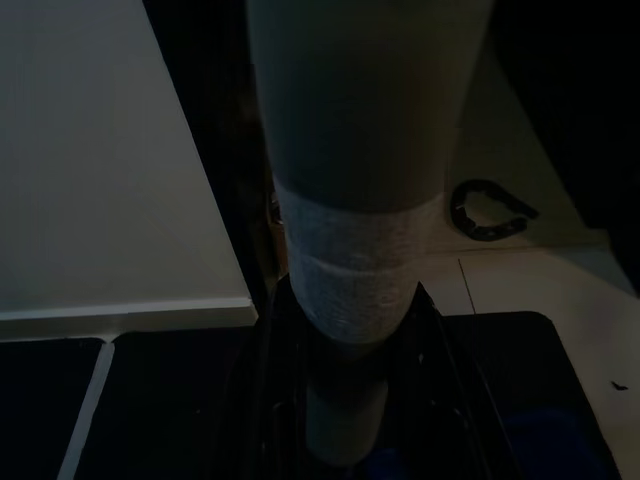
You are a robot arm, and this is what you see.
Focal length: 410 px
Where along the depth axis is the surface at (231, 297), counting from the camera? Use a full sentence.
Answer: The surface at (231, 297) sits 79.4 centimeters from the camera.
which one is more distant the surface at (618, 317) or the surface at (207, 238)
Use a full sentence.
Answer: In this photo, of the surface at (618, 317) and the surface at (207, 238), the more distant one is the surface at (618, 317).
depth from camera for the surface at (105, 346)
Use a full sentence.
Answer: The distance from the camera to the surface at (105, 346) is 84.8 centimeters.
Give me the range from the camera to the surface at (500, 249). Use a full sentence.
Answer: The scene depth at the surface at (500, 249) is 93.1 centimeters.
what depth is the surface at (594, 264) at
Use a full sentence.
Answer: The scene depth at the surface at (594, 264) is 89.7 centimeters.
So is the surface at (499, 255) further from the camera than 48 centimeters, would you say? Return a boolean.
Answer: true
